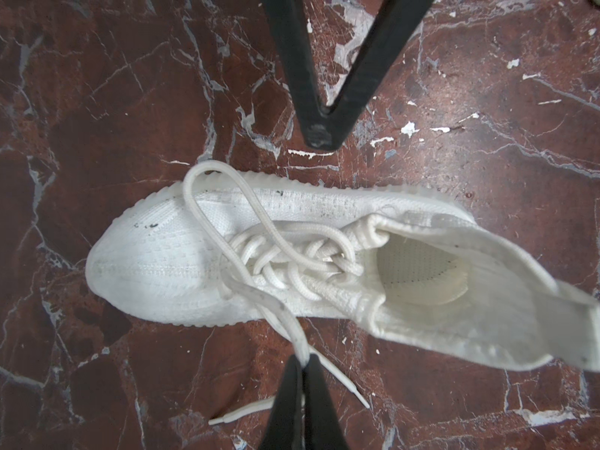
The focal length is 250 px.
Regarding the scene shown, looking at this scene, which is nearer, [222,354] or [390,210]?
[390,210]

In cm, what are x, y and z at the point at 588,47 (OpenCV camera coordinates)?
(19.8, -11.4, 16.8)

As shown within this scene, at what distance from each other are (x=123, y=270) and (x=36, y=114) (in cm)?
12.9

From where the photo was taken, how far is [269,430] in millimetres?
62

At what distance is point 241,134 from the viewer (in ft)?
0.588

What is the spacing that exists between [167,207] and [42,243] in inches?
4.51

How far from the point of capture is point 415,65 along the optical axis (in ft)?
0.567

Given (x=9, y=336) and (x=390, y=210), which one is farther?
(x=9, y=336)

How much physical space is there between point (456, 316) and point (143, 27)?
0.823 ft

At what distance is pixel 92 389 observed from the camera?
0.194 m

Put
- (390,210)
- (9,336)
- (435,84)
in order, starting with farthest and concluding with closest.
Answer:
(9,336)
(435,84)
(390,210)

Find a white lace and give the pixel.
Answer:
[280, 315]

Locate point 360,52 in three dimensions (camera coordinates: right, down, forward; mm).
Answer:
(22, -57, 89)

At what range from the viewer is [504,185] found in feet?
0.578

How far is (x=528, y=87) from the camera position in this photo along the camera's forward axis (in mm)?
171

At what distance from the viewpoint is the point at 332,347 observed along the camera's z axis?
0.614 ft

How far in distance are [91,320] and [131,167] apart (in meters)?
0.111

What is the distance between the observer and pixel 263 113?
178 mm
